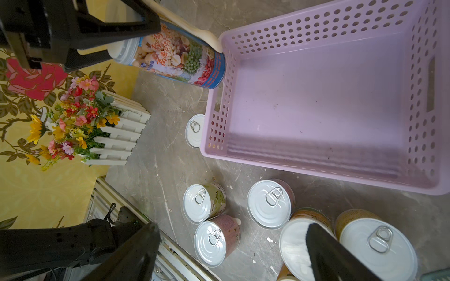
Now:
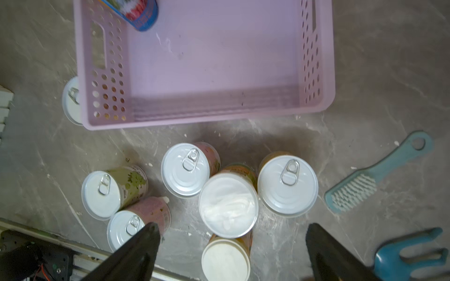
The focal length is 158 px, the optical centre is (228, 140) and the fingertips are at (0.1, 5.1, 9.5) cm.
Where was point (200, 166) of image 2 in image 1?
[281, 204]
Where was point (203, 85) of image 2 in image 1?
[290, 133]
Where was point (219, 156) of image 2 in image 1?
[294, 197]
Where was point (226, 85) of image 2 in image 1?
[315, 137]
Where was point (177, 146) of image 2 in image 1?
[263, 181]
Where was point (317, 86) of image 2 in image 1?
[431, 166]
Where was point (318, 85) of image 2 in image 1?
[431, 165]
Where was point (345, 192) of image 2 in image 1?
out of view
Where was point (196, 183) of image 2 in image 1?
[276, 218]
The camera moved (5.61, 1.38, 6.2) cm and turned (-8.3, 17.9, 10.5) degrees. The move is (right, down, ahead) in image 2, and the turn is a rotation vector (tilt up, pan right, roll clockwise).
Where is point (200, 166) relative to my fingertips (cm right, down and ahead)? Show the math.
Same point in image 1: (281, 204)
Lens distortion: small
Without the rotation = (281, 204) rotated by (8.3, -17.9, -10.5) degrees = (236, 170)
Disparity in x = 236 - 200 = 36 px
Pixels from centre = 236 - 228 = 8 px
Depth = (focal length * move right - pixels from centre * move ahead) / disparity = (158 * 5.61 - 8 * 6.2) / 36 = (886.38 - 49.6) / 36 = 836.78 / 36 = 23.2 cm
Right of the camera ≈ -4.2 cm
Down from the camera ≈ 3.6 cm
From the fingertips = (right, down, depth) - fingertips = (-4.2, 3.6, 23.2) - (0.1, 5.1, 9.5) = (-4.3, -1.5, 13.7) cm
Between the fingers? no
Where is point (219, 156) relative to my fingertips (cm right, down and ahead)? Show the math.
Same point in image 1: (294, 197)
Lens distortion: small
Without the rotation = (294, 197) rotated by (8.3, -17.9, -10.5) degrees = (246, 162)
Disparity in x = 246 - 219 = 27 px
Pixels from centre = 246 - 228 = 18 px
Depth = (focal length * move right - pixels from centre * move ahead) / disparity = (158 * 5.61 - 18 * 6.2) / 27 = (886.38 - 111.6) / 27 = 774.78 / 27 = 28.7 cm
Right of the camera ≈ -1.8 cm
Down from the camera ≈ 2.7 cm
From the fingertips = (right, down, depth) - fingertips = (-1.8, 2.7, 28.7) - (0.1, 5.1, 9.5) = (-1.9, -2.4, 19.2) cm
Between the fingers? no
